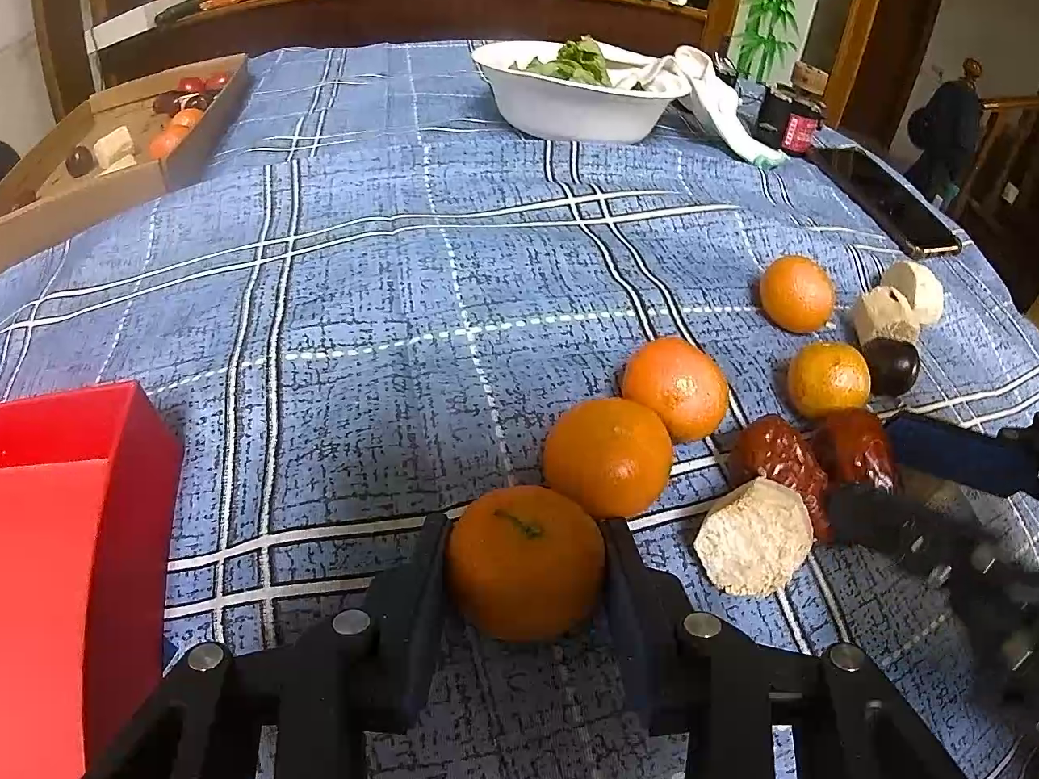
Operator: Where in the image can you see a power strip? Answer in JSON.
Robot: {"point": null}
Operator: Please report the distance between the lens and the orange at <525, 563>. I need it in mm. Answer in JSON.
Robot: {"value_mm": 95}
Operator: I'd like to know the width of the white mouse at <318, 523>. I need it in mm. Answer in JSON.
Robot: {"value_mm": null}
